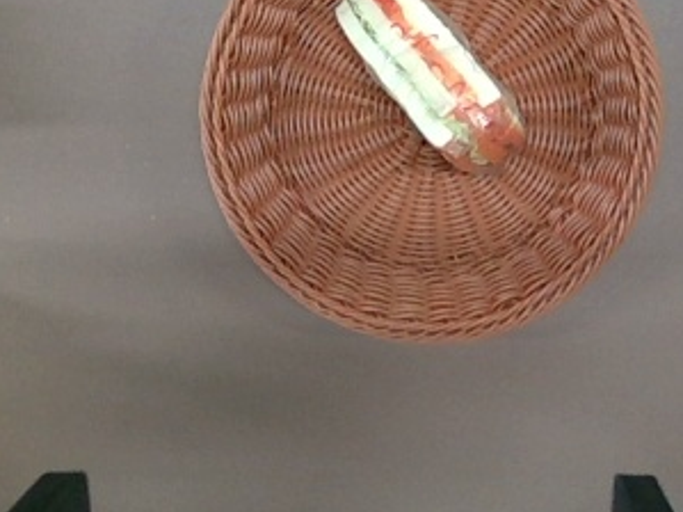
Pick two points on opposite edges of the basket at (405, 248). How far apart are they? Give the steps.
Real size ≈ 29.3 cm
Edge pixels: (202, 110), (663, 110)
Size in the image = 663 - 202 = 461 px
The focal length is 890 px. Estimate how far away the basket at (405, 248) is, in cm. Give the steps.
Distance = focal length × real size / size in the image = 890 × 29.3 / 461 = 56.6 cm
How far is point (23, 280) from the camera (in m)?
0.638
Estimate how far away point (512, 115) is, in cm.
51.1
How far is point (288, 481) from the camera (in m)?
0.667
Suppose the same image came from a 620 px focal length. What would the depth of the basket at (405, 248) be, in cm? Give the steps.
Distance = focal length × real size / size in the image = 620 × 29.3 / 461 = 39.4 cm
